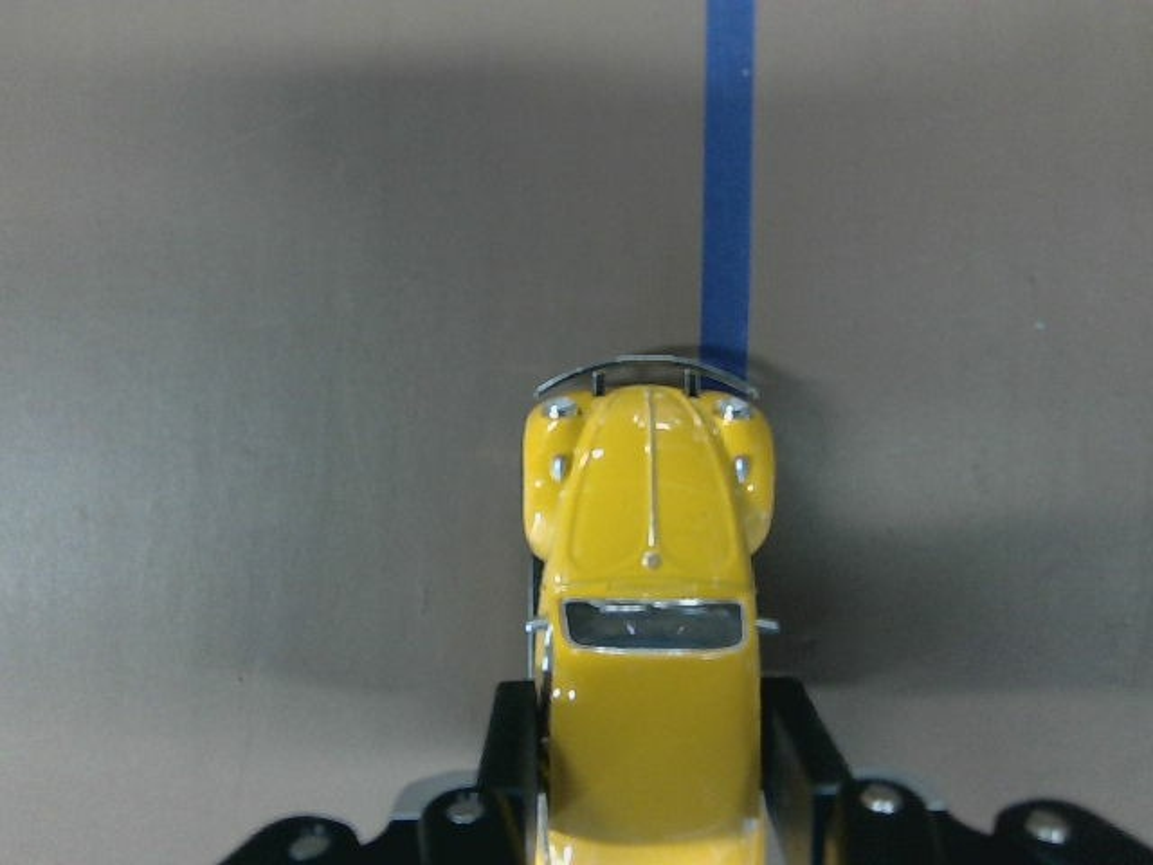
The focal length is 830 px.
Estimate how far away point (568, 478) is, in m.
0.150
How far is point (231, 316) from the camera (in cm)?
17.6
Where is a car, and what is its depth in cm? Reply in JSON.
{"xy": [651, 469], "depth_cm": 14.5}
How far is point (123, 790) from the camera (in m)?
0.180
